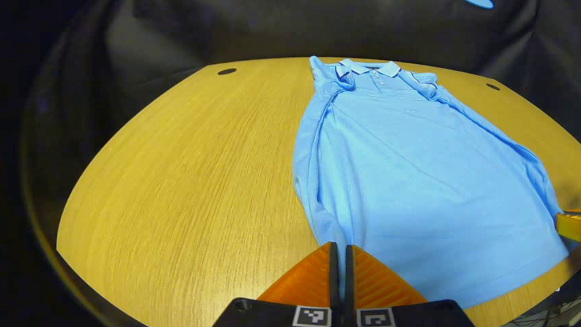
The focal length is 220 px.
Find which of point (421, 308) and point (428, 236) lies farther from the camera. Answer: point (428, 236)
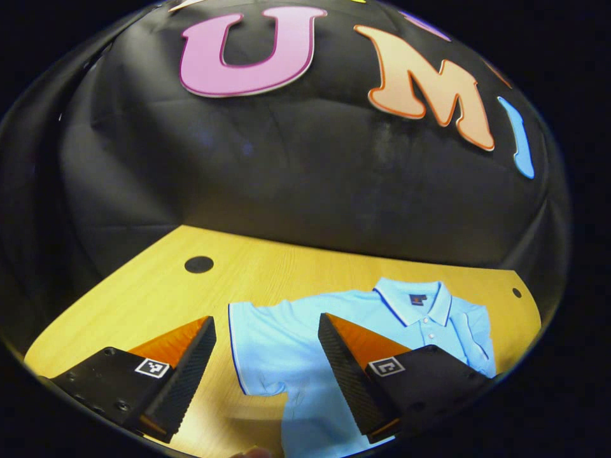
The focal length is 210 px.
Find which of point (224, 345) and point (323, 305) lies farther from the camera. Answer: point (323, 305)
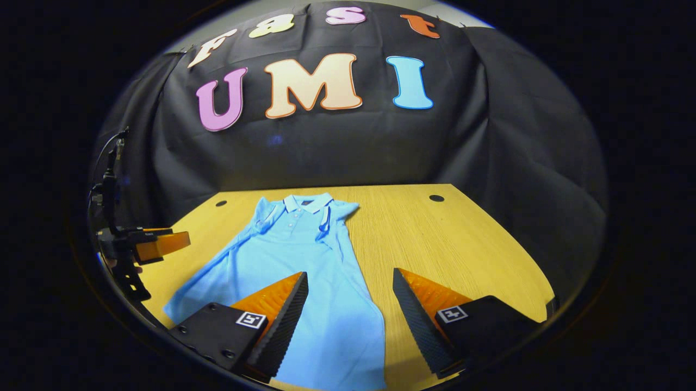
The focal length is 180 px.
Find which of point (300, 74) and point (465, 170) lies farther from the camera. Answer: point (465, 170)
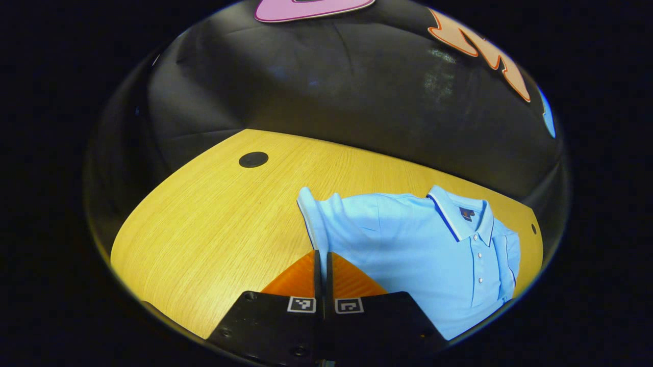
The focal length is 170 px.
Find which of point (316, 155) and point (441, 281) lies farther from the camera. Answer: point (316, 155)
